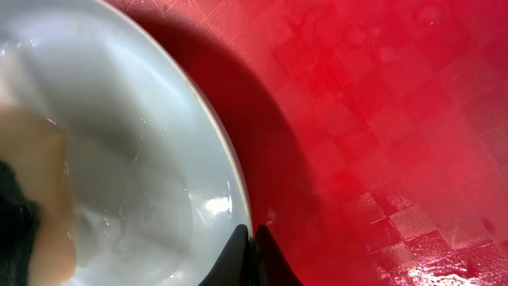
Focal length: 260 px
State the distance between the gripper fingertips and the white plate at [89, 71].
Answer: 9.5 centimetres
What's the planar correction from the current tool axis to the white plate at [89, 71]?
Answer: left by 6.9 centimetres / up by 5.3 centimetres
